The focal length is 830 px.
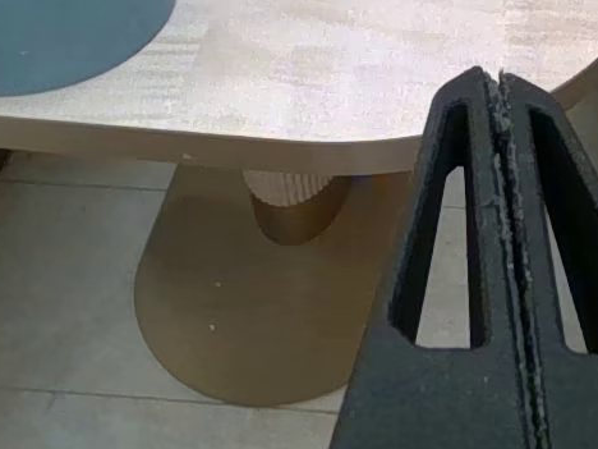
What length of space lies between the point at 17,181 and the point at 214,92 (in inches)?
40.37

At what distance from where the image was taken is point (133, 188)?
1.263 m

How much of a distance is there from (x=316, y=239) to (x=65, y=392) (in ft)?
1.196

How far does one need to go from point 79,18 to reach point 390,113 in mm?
129

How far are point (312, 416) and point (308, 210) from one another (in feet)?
0.878

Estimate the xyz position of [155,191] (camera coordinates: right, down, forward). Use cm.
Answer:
(-20.7, -5.2, 125.4)

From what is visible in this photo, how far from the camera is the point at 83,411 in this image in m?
1.059

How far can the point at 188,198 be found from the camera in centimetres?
123.2

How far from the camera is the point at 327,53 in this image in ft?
1.151

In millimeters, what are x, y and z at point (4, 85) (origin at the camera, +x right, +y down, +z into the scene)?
(-119, -58, 350)

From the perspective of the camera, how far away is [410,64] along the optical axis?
0.342 metres

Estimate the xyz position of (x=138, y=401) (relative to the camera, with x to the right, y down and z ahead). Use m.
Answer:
(-0.189, 0.210, 1.059)

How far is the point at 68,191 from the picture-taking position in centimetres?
127.4

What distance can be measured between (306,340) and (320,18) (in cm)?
74.5

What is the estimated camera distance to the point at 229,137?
12.96 inches

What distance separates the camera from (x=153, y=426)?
1036 millimetres

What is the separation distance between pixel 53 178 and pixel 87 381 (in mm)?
352

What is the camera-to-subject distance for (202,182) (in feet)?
4.105
